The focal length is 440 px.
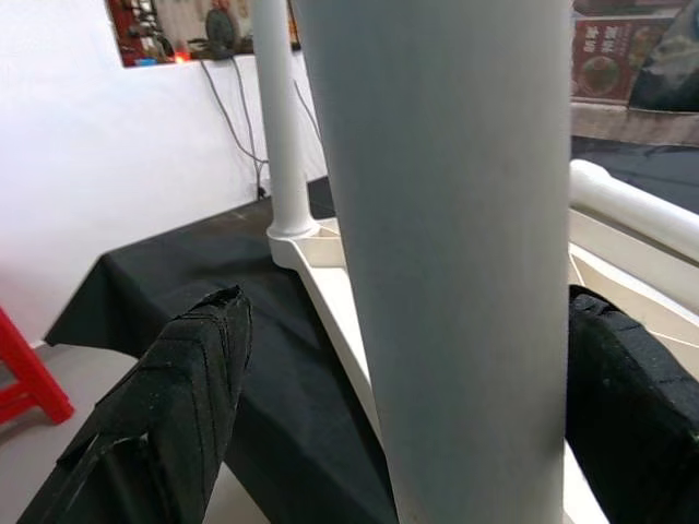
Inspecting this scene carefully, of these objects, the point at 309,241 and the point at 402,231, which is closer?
the point at 402,231

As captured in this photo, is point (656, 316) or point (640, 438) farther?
point (656, 316)

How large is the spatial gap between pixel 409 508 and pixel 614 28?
129.0 centimetres

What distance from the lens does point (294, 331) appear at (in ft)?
1.185

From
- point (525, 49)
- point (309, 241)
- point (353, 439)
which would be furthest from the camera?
point (309, 241)

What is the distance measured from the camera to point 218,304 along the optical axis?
95 mm

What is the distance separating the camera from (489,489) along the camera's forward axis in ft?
0.256

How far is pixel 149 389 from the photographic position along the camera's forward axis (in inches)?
2.60

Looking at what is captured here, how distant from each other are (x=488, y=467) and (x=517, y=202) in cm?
4.6

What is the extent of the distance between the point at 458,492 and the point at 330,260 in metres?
0.343

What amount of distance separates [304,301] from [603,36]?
110.3 centimetres

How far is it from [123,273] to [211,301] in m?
0.432

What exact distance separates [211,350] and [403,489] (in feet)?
0.158

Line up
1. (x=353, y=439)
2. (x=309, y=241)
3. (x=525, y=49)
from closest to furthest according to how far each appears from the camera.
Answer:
(x=525, y=49)
(x=353, y=439)
(x=309, y=241)

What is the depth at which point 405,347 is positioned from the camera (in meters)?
0.072

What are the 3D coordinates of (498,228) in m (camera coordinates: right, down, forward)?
(0.021, -0.004, 0.061)

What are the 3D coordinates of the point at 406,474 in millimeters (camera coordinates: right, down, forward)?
(11, 42, 86)

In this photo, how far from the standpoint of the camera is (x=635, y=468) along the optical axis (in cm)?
6.6

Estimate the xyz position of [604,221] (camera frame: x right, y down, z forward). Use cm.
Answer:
(25.5, -3.8, 43.8)

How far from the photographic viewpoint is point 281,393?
0.300 m

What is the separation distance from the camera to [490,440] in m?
0.073

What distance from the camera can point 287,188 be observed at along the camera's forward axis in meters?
0.430
